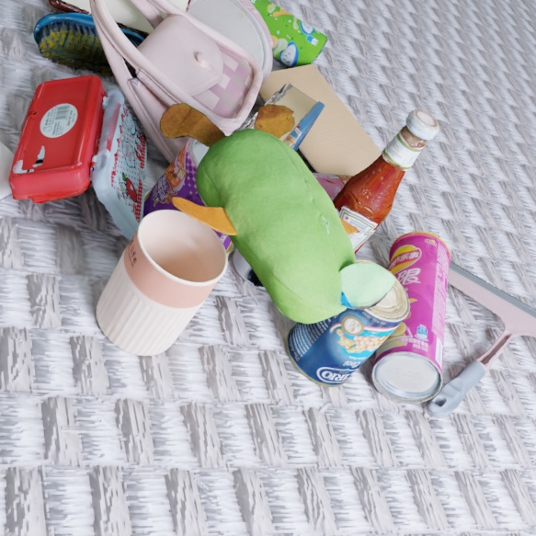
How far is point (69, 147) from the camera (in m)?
0.803
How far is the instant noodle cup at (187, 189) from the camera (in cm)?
86.3
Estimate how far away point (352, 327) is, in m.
0.774
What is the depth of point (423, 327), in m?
0.877
